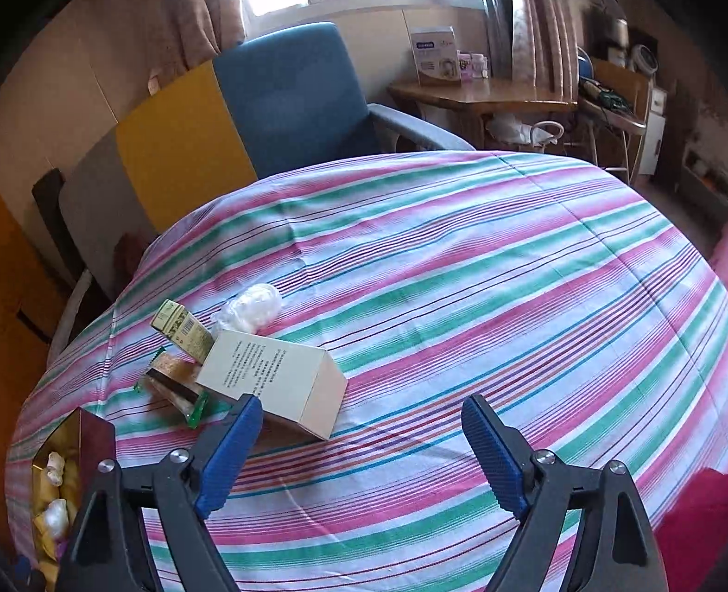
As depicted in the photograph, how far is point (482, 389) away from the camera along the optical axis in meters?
0.18

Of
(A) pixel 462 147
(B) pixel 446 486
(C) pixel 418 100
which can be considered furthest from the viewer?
(C) pixel 418 100

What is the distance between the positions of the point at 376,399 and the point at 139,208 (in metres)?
0.92

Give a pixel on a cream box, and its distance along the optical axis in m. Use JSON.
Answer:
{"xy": [275, 378], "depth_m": 0.169}

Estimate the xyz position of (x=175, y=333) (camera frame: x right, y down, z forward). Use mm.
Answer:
(-160, 29, 202)

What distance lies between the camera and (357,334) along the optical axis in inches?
9.37

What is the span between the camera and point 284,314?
0.27m

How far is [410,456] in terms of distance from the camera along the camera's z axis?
165mm

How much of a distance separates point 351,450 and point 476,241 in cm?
23.1

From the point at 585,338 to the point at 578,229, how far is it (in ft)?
0.51

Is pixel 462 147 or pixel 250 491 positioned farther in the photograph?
pixel 462 147

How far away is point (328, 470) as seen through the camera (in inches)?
6.63

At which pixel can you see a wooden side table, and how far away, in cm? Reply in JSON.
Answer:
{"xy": [479, 96], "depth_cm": 62.1}

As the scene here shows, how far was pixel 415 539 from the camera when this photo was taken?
0.13 m

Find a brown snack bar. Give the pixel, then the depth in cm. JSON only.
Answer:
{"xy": [176, 388], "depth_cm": 20.6}

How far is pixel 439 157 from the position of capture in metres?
0.39

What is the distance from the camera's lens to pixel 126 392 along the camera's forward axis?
0.24 m

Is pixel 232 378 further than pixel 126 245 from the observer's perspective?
No

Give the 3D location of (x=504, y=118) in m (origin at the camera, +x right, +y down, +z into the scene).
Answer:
(0.445, -0.573, 0.697)

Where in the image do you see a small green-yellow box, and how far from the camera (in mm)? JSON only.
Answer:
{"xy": [180, 328], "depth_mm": 206}

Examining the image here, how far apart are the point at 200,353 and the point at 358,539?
20.7 cm
